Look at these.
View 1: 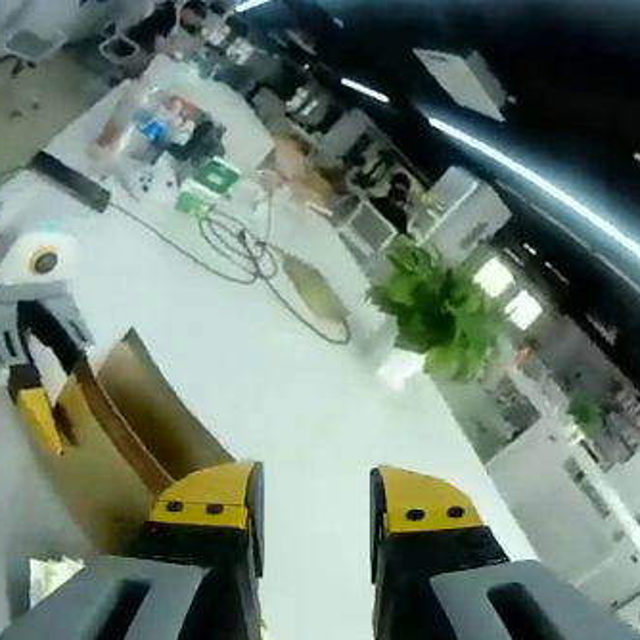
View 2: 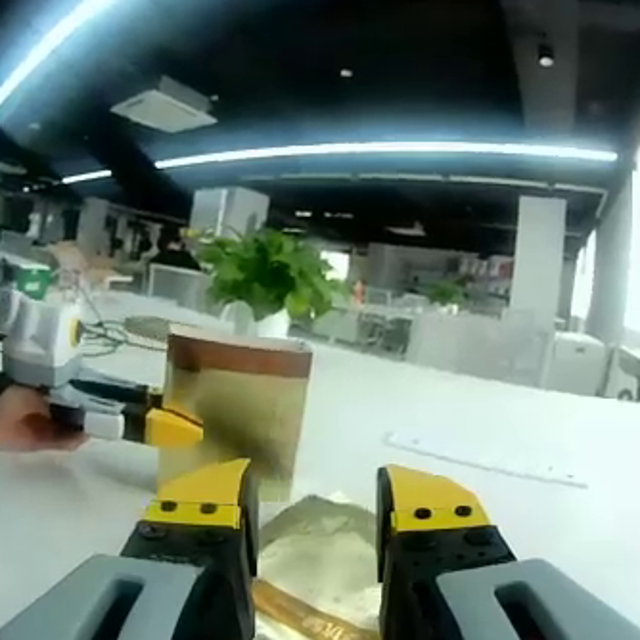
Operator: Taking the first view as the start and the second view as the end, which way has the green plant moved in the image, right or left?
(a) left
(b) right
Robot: (a)
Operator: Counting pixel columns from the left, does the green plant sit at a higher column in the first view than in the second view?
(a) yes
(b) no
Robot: (a)
